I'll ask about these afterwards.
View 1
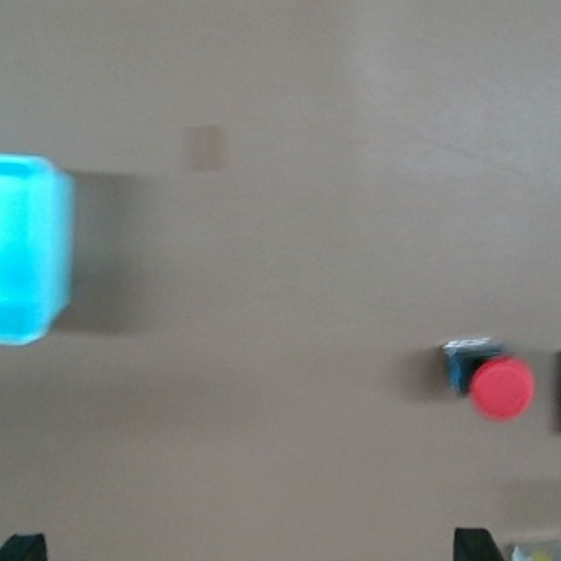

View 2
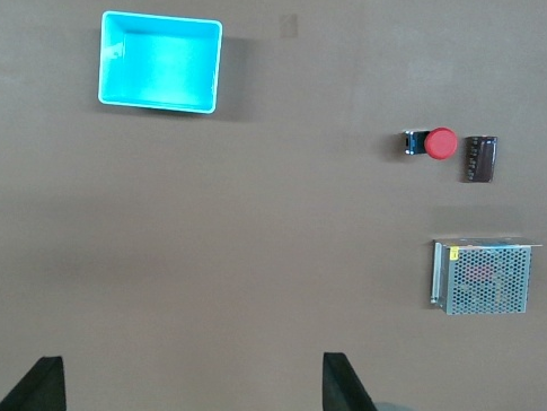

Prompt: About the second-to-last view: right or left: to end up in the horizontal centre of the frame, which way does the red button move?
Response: left

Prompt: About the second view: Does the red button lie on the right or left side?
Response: right

